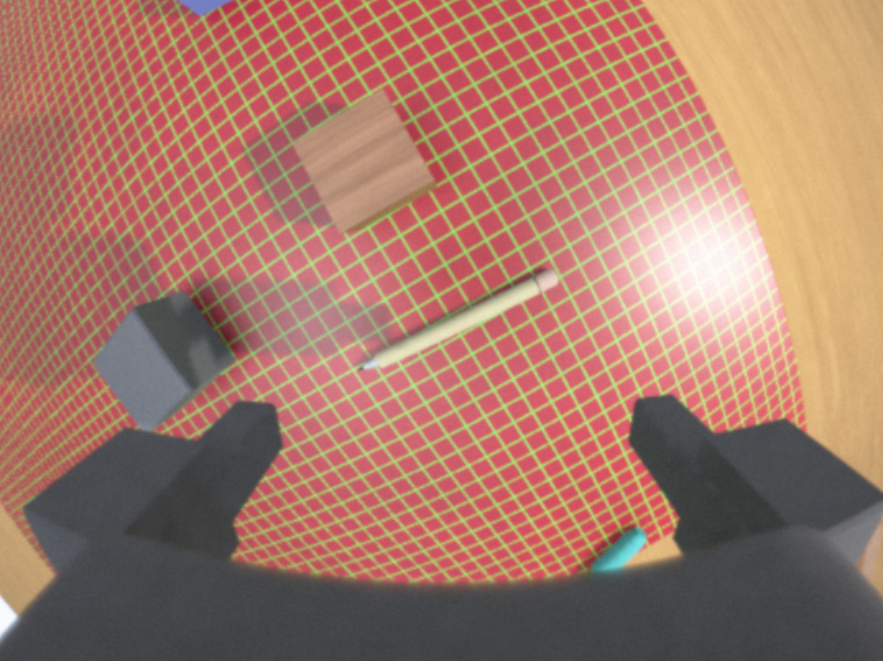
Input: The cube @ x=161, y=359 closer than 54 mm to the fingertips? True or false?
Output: False
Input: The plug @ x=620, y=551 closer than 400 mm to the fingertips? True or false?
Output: True
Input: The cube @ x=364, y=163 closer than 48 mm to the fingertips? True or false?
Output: False
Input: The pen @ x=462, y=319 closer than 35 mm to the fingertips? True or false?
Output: False
